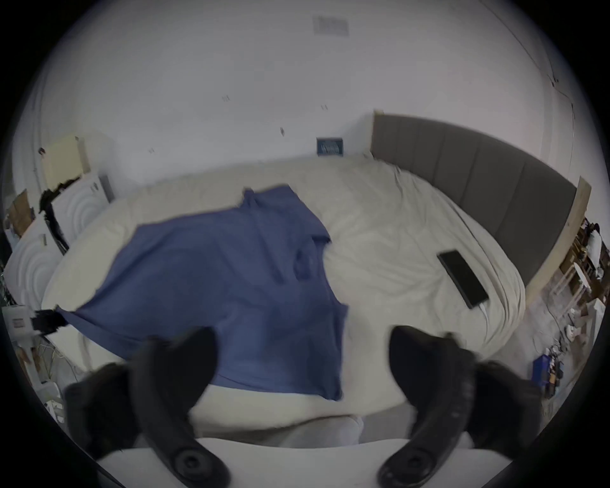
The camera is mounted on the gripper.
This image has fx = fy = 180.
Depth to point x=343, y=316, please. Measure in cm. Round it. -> 26 cm.
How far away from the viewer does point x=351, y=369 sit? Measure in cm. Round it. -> 21 cm.
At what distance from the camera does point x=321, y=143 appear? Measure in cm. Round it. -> 106 cm.
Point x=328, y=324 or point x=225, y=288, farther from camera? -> Point x=225, y=288.
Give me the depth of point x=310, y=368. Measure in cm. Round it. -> 20 cm.
